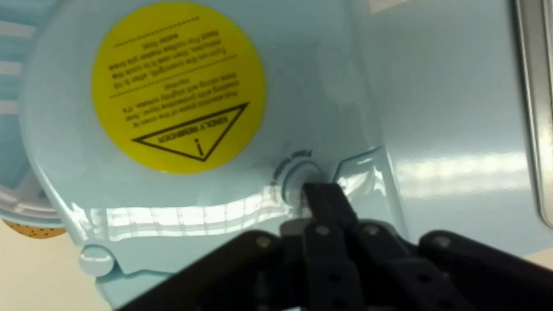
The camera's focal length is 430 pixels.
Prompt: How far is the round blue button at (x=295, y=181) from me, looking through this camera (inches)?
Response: 6.8 in

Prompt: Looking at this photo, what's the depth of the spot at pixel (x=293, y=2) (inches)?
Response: 6.0 in

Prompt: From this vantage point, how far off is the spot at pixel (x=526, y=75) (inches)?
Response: 7.1 in

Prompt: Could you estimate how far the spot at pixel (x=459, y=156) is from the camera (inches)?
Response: 7.5 in

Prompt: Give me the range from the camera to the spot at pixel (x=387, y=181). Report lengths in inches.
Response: 7.4 in

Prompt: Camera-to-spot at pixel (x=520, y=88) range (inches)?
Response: 7.2 in

